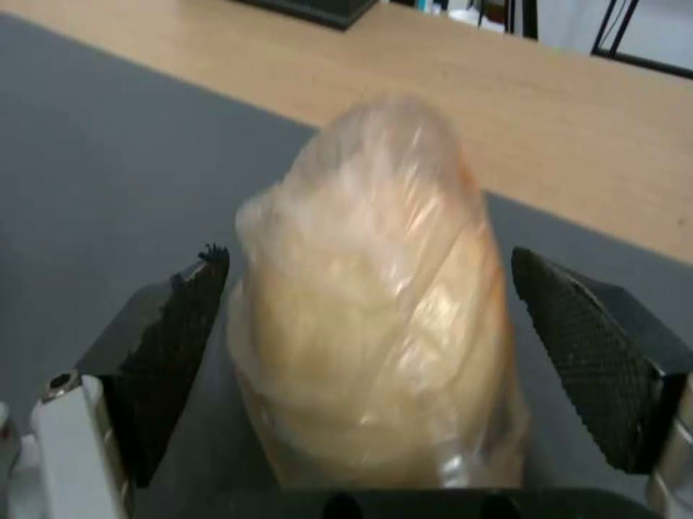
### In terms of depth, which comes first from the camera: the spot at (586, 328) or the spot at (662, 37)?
The spot at (586, 328).

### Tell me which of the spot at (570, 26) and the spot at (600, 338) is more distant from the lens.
The spot at (570, 26).

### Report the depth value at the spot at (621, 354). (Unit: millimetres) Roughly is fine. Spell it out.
Eighty millimetres.

